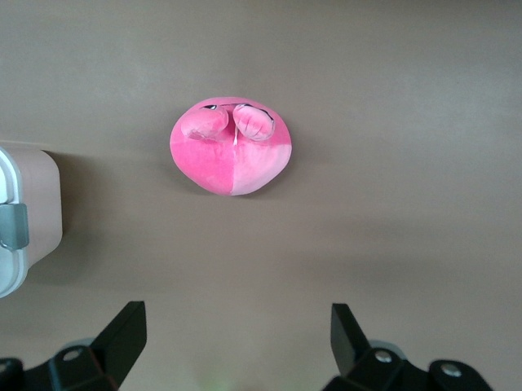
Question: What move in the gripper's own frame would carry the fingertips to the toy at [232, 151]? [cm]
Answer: left 2.7, up 9.0, forward 27.4

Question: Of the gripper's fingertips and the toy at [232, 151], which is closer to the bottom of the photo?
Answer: the gripper's fingertips

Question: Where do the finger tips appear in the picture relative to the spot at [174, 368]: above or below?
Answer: above

